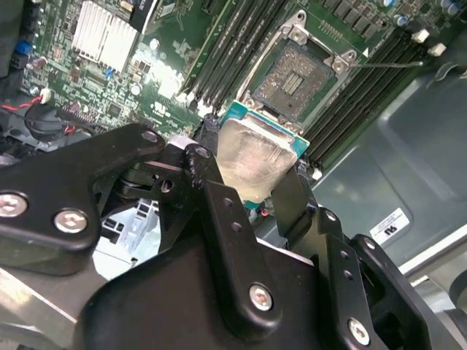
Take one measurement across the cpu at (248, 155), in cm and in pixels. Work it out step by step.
Real size ≈ 4.0 cm
Edge pixels: (218, 136), (282, 177)
Size in pixels = √((282 − 218)² + (177 − 136)²) = 76 px
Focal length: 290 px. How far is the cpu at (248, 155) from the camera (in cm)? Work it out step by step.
Depth = focal length × real size ÷ size in pixels = 290 × 4.0 ÷ 76 = 15.3 cm
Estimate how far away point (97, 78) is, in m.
0.265
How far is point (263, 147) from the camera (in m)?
0.142
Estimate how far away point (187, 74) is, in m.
0.261
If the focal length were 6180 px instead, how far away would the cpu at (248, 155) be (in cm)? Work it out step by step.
Depth = focal length × real size ÷ size in pixels = 6180 × 4.0 ÷ 76 = 325.3 cm
